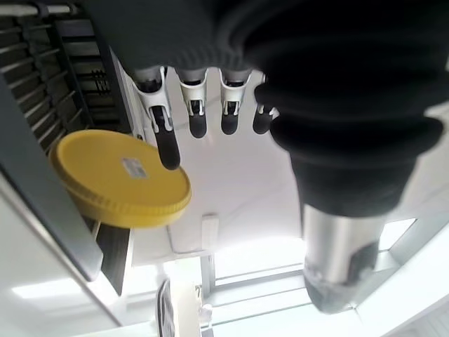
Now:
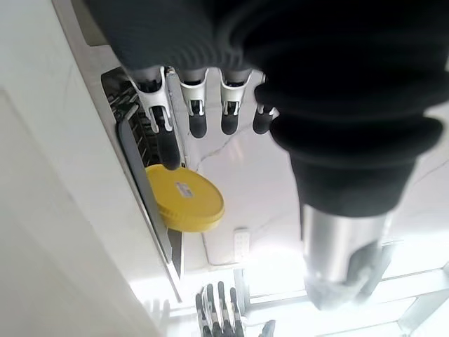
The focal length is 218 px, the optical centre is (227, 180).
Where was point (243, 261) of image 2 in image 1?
[210, 248]
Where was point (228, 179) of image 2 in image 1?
[197, 158]
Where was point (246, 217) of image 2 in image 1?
[216, 202]
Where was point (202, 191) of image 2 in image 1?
[161, 170]
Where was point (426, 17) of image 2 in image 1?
on the gripper
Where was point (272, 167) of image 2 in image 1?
[248, 146]
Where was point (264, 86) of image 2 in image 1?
on the gripper
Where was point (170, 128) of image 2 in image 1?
on the gripper
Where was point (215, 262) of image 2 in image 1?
[179, 250]
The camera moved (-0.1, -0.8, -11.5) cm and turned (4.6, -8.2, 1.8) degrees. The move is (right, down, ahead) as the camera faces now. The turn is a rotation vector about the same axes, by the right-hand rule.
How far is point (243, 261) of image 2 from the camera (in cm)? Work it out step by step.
Same point in image 1: (210, 248)
Lens distortion: small
With the camera's turn undone = (210, 248) rotated by (-4.6, 8.2, -1.8) degrees = (244, 268)
Disparity in y = 268 - 261 = 7 px, too small to triangulate
Estimated depth ≈ 114.8 cm
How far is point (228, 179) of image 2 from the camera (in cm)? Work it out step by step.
Same point in image 1: (197, 158)
Lens distortion: small
With the camera's turn undone = (197, 158) rotated by (-4.6, 8.2, -1.8) degrees = (228, 176)
Disparity in y = 176 - 179 = -3 px, too small to triangulate
Estimated depth ≈ 85.5 cm
